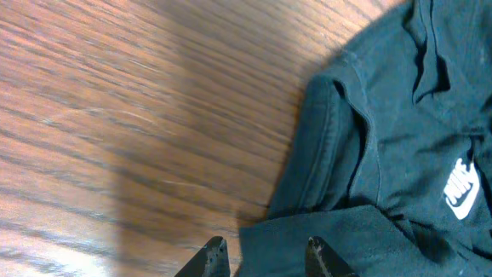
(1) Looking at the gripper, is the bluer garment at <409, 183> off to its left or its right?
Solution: right
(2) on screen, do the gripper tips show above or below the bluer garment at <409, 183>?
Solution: below
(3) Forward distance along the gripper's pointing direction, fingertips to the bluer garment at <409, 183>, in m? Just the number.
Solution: 0.065
